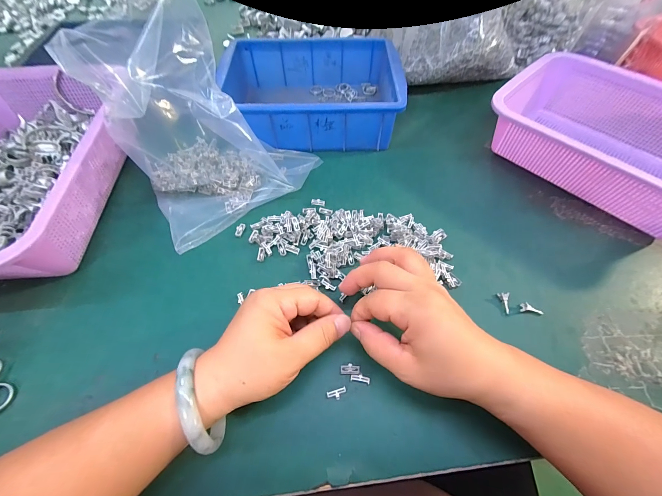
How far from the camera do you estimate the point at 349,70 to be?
451 millimetres

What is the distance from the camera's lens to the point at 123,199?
35.5 centimetres

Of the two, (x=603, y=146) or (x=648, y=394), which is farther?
(x=603, y=146)

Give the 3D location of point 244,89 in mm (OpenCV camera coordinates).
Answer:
(-140, -257, 451)

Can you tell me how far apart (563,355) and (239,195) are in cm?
37.6

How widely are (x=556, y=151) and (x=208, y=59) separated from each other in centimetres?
38.2

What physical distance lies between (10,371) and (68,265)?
3.94 inches

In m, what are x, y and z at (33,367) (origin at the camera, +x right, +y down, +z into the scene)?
(-0.265, 0.107, 0.249)

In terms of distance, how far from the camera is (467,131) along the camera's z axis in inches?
16.39

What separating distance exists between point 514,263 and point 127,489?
37.5 centimetres

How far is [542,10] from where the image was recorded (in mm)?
430

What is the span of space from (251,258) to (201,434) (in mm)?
173

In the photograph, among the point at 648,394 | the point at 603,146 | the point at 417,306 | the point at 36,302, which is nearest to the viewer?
the point at 417,306

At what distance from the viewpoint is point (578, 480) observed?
183 mm

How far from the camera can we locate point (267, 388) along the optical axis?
18.3 cm

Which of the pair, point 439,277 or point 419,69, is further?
point 419,69

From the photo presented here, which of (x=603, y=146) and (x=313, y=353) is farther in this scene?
(x=603, y=146)

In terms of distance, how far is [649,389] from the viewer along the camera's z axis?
237 millimetres

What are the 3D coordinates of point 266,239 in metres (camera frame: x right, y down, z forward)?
(-0.073, -0.010, 0.314)

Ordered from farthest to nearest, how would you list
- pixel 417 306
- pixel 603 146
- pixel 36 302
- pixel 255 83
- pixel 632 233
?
1. pixel 255 83
2. pixel 603 146
3. pixel 632 233
4. pixel 36 302
5. pixel 417 306

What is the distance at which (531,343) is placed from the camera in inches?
10.20

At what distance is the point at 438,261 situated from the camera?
29.8cm

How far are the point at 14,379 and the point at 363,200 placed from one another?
379mm
